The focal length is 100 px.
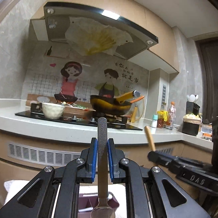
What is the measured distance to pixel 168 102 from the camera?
44.89 inches

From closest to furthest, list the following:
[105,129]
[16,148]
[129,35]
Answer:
[105,129] → [16,148] → [129,35]

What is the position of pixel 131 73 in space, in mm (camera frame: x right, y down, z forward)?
(266, -416, 1145)

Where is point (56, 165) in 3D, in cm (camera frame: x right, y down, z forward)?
(-22.3, 24.3, 35.0)

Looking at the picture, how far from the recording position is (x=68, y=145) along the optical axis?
1.217 ft

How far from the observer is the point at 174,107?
96.2 centimetres

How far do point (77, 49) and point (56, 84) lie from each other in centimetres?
39.3

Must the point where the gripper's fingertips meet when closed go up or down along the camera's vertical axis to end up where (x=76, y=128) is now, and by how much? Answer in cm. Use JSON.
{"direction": "down", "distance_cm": 3.3}

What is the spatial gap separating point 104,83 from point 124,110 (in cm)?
46.7

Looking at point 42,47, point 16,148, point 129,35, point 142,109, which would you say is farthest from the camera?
point 142,109

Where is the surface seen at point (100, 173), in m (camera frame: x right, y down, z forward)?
(-0.009, 0.076, 0.104)

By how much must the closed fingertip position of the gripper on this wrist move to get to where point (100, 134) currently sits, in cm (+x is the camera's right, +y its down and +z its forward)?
(-0.2, -0.7, 0.2)

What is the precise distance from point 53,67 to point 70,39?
309 mm

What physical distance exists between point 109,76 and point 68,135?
0.83 metres

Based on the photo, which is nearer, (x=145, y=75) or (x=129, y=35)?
(x=129, y=35)

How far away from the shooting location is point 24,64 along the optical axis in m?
0.62

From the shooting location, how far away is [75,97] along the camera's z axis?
36.38 inches

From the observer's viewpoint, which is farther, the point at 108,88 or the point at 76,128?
the point at 108,88

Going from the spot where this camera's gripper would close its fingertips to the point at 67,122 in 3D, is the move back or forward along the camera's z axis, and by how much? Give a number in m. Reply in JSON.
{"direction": "forward", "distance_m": 0.295}

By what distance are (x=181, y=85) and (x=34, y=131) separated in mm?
1379

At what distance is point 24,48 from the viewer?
0.52 m

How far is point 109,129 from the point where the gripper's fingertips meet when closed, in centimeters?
32.9

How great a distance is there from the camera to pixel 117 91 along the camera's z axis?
1.09 metres

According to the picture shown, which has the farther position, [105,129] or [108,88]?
[108,88]

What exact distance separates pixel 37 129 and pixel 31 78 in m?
0.73

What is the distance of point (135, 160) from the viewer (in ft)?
1.69

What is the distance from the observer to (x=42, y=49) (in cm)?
74.8
